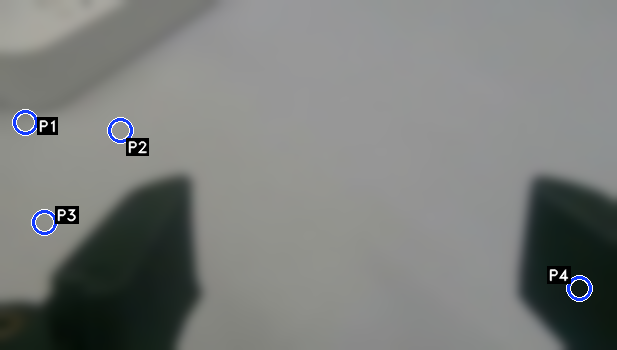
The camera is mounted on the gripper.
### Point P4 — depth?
87 mm

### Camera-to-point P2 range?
233 mm

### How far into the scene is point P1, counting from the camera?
230 mm

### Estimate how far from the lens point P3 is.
193 mm

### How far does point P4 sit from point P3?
177 mm

